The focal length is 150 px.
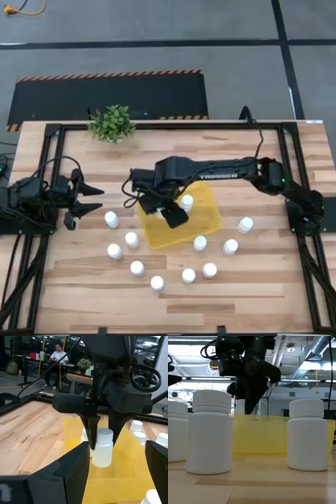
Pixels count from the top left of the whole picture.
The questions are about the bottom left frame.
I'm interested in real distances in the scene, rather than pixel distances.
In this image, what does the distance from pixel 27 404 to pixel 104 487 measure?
0.577 m

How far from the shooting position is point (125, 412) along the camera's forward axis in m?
0.213

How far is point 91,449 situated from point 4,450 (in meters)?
0.225

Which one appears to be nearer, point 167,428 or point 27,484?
point 27,484

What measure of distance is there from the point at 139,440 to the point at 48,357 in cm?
389.1

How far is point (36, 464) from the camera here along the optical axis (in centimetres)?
35.1

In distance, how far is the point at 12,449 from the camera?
39.5cm

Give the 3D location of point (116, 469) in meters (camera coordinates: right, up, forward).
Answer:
(0.081, -0.123, 0.365)

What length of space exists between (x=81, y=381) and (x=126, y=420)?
1735 mm

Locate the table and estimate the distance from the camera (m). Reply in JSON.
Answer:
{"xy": [16, 441], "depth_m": 0.429}

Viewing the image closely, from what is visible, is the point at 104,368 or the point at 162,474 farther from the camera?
the point at 104,368

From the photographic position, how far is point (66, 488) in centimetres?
6.3

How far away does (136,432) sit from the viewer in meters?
0.413

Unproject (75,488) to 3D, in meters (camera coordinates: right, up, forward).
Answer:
(-0.004, -0.033, 0.073)

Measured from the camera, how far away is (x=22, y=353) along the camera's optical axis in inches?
160.06

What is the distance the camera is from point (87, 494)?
249 mm

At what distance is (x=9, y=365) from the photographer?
4.221 meters

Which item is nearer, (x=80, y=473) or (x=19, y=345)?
(x=80, y=473)

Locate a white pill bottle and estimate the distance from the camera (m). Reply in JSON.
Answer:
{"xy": [103, 448], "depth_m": 0.276}
